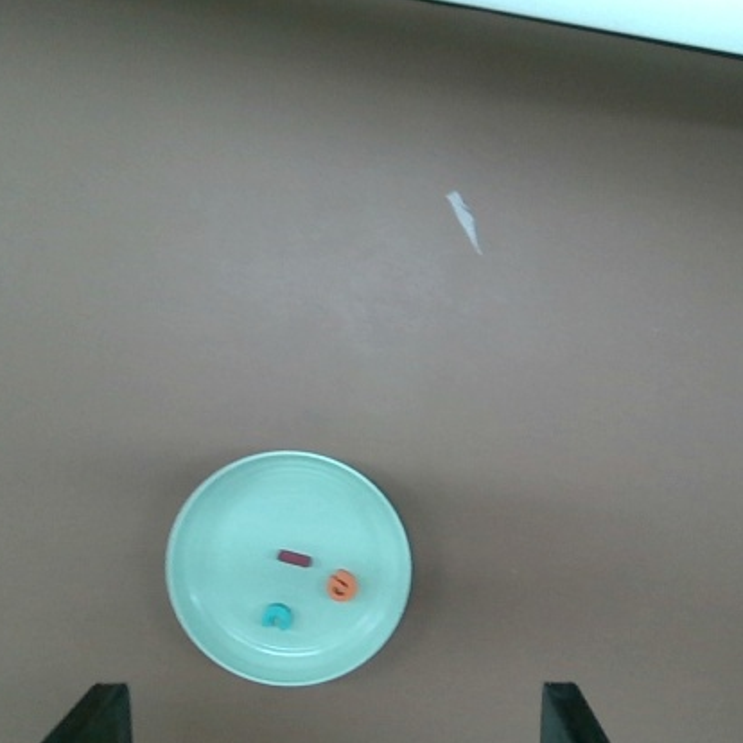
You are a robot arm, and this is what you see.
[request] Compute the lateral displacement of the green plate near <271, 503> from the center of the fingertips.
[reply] left 0.082 meters
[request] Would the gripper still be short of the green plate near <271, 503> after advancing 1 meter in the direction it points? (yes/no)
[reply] no
